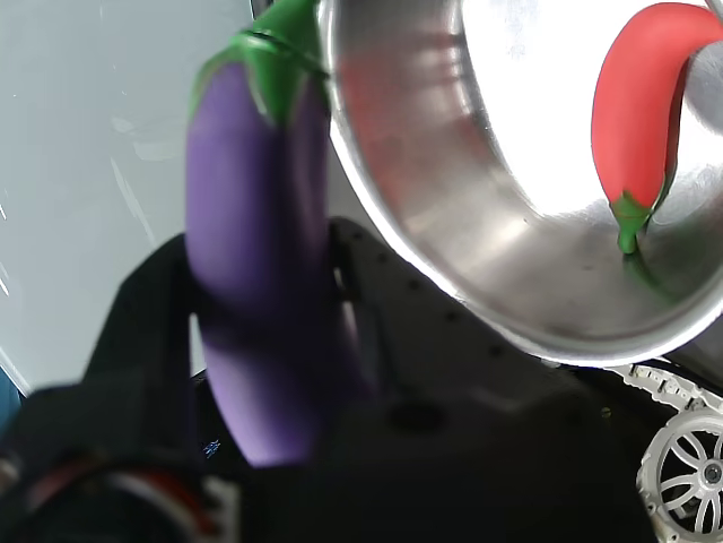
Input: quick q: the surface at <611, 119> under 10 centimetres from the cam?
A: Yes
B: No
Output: B
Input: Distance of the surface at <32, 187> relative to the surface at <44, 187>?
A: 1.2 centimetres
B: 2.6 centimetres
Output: A
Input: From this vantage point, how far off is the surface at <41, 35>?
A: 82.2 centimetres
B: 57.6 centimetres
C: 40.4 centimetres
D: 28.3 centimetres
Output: D
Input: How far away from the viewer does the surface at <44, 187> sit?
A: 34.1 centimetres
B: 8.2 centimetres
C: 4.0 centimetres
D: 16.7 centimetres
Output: A
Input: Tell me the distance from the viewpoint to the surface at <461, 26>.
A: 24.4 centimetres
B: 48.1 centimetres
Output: A
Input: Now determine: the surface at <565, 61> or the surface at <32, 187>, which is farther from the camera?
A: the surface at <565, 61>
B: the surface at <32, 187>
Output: B
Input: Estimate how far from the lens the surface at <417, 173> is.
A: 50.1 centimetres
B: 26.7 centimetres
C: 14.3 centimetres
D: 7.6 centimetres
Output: B
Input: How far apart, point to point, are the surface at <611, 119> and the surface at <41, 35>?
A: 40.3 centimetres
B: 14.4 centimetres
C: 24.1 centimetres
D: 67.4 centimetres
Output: A
